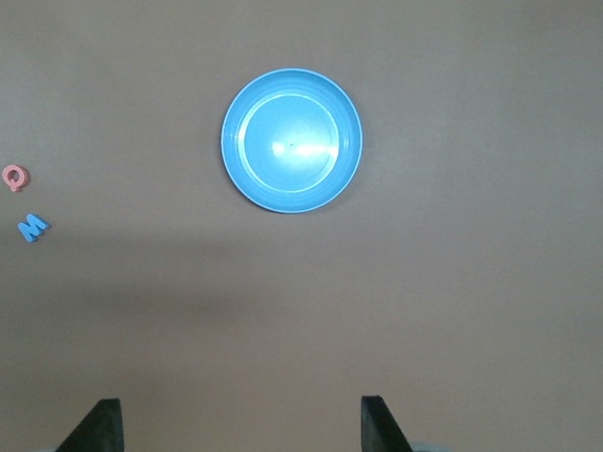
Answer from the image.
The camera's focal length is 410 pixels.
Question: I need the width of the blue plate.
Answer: It measures about 195 mm.

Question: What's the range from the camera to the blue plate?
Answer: Somewhere near 582 mm.

